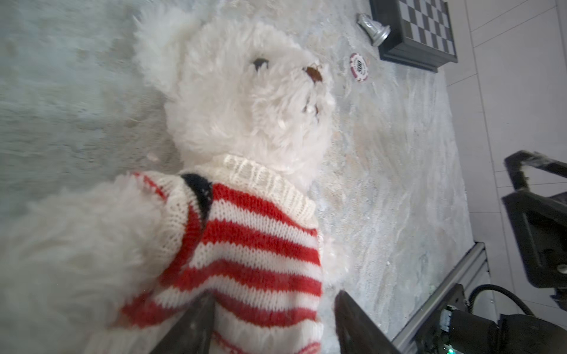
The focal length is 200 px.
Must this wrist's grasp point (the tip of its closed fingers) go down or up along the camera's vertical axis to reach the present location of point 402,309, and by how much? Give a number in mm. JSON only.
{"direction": "down", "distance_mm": 132}

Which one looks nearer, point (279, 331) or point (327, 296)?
point (279, 331)

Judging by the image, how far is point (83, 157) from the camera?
133 mm

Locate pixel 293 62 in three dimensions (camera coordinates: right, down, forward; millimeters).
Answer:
(12, -72, 121)

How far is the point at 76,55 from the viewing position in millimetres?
136

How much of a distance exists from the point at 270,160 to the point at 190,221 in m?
0.052

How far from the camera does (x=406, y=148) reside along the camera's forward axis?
0.367 meters

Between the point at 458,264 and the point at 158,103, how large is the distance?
0.637 meters

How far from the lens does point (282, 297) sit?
0.316 ft

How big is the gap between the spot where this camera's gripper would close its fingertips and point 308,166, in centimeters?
7.5

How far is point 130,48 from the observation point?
0.500 ft

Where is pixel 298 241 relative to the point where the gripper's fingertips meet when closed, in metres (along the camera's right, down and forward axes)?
(0.014, -0.023, 0.015)

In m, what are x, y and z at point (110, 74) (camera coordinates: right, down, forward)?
(-0.119, -0.078, 0.145)

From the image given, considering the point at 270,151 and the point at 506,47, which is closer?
the point at 270,151

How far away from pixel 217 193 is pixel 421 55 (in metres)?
0.483

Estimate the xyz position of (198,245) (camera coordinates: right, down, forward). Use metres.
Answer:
(-0.034, 0.024, 0.089)

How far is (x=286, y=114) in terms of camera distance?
4.50 inches

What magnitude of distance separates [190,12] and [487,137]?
27.61 inches

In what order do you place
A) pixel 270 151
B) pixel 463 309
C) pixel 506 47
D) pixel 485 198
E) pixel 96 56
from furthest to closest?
1. pixel 485 198
2. pixel 506 47
3. pixel 463 309
4. pixel 96 56
5. pixel 270 151

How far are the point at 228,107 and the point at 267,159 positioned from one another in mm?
39

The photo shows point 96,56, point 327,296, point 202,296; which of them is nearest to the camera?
point 202,296

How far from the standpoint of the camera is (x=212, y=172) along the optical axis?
102mm

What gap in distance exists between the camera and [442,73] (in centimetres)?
49.4

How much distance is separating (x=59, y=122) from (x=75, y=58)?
44 mm

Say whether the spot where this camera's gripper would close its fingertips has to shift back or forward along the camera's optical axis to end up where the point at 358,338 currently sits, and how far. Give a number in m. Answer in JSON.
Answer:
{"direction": "back", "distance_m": 0.027}

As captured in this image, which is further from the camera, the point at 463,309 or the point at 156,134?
the point at 463,309

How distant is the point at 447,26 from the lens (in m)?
0.424
